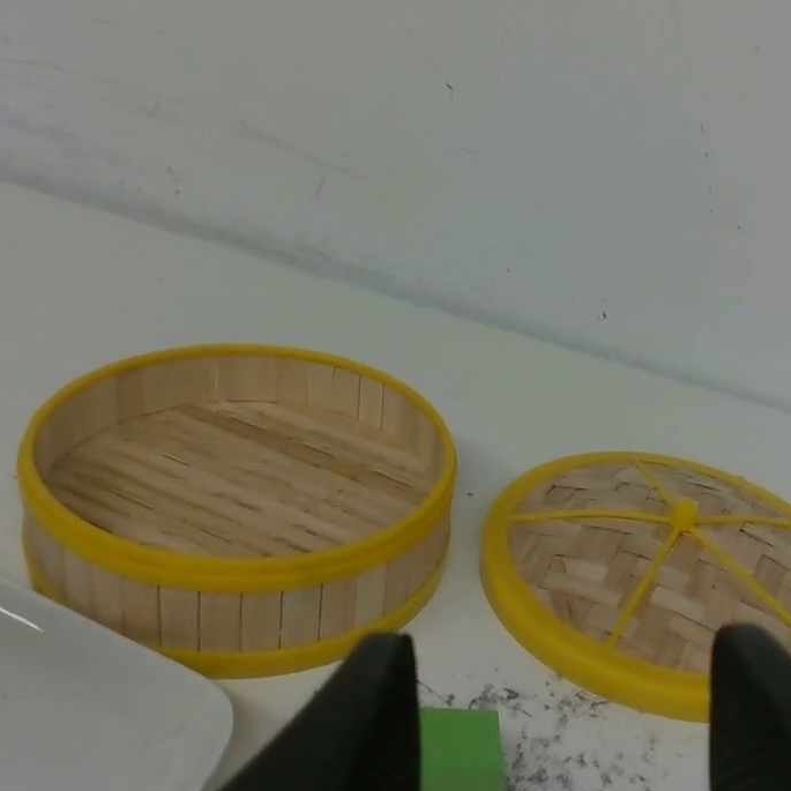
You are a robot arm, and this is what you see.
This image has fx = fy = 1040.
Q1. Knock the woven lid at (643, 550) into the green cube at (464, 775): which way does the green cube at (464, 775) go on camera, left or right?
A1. left

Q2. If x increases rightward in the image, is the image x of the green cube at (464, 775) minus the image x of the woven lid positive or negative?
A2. negative

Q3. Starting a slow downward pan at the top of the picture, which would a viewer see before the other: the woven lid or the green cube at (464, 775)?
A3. the woven lid

